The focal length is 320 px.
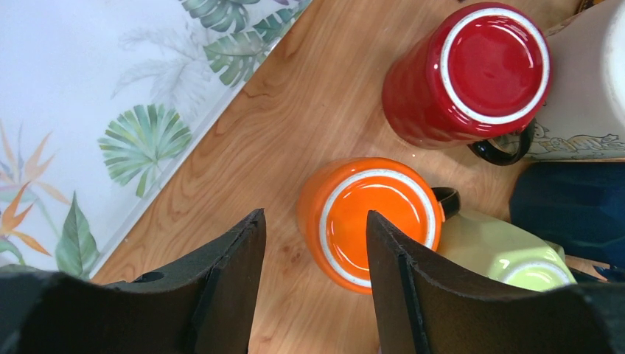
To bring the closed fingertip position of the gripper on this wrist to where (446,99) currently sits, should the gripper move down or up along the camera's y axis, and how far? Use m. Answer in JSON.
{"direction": "up", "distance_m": 0.065}

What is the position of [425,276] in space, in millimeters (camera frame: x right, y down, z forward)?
(26, 23, 77)

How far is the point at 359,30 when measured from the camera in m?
0.267

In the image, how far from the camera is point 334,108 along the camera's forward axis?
0.266 meters

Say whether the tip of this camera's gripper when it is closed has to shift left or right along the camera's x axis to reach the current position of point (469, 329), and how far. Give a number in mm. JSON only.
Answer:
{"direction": "right", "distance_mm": 27}

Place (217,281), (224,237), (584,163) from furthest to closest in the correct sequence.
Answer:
(584,163) → (224,237) → (217,281)

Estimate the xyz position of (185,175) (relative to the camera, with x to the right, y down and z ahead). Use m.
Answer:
(-0.107, -0.004, 0.256)

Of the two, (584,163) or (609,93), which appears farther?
(584,163)

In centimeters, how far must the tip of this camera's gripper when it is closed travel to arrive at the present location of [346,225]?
4.1

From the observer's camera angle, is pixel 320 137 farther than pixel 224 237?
Yes

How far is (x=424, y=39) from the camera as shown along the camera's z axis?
0.207 meters

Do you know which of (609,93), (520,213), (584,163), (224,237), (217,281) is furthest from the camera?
(520,213)

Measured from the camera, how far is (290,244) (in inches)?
10.48

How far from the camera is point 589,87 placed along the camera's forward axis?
17.9cm

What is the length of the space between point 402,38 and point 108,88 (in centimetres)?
24.0

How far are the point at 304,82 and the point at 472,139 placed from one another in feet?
0.447

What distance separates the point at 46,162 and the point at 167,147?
90 millimetres

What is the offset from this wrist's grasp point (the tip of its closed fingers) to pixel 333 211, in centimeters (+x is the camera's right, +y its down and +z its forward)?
(1.0, 0.0, 3.4)

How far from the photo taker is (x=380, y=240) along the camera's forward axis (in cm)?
11.4

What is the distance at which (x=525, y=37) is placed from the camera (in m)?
0.192

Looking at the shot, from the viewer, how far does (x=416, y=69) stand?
0.204 m

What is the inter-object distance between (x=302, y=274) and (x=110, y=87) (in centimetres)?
21.1

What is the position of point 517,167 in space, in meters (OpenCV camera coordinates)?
(0.180, -0.011, 0.285)

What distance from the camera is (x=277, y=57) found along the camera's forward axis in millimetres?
260

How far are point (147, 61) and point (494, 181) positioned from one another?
305 millimetres

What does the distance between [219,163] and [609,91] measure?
0.256 m
